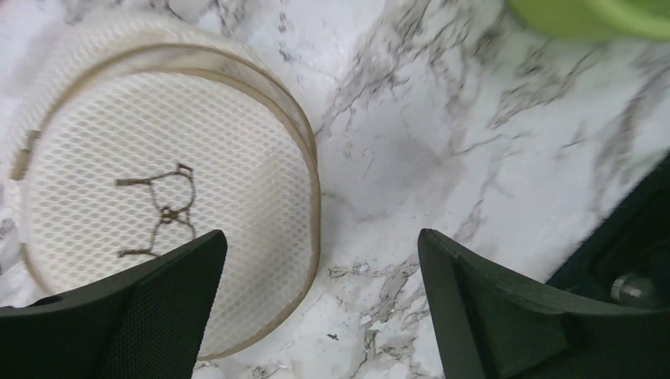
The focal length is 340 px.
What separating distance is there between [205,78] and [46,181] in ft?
0.31

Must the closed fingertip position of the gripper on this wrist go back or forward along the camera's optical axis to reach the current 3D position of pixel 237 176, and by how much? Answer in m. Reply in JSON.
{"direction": "forward", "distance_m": 0.044}

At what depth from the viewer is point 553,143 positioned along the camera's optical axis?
245 millimetres

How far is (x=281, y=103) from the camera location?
20.9cm

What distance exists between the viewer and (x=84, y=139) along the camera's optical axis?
0.564 feet

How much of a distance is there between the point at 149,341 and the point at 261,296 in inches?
4.27

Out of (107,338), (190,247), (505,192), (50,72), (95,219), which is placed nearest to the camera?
(107,338)

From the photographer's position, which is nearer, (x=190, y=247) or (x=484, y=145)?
(x=190, y=247)

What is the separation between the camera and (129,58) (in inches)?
7.09

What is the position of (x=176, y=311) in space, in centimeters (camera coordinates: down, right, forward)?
(3.5, -4.8, 10.2)

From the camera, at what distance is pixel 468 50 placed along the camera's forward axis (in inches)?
9.16

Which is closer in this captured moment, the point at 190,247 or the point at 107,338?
the point at 107,338

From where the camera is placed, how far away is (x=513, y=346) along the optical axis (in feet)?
0.23

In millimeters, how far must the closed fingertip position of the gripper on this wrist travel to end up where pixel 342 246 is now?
91

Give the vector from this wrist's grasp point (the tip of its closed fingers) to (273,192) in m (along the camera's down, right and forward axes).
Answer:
(-0.020, -0.030, 0.049)

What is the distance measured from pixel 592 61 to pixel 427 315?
0.22 metres

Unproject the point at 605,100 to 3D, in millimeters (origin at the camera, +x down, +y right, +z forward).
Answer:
(-68, 194, 246)

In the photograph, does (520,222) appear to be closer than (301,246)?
No

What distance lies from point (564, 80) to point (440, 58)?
9.3cm

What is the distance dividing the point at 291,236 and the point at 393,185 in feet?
0.27

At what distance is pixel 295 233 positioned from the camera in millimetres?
201

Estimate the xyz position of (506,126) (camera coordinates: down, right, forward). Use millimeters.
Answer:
(-48, 119, 241)

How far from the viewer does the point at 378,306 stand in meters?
0.24

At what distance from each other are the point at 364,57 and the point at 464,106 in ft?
0.25

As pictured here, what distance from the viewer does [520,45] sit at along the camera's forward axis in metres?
0.24

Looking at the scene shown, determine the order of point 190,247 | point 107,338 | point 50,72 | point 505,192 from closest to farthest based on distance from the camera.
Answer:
point 107,338
point 190,247
point 50,72
point 505,192

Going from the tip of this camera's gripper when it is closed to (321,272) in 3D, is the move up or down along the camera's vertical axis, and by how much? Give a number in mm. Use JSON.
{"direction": "down", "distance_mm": 36}
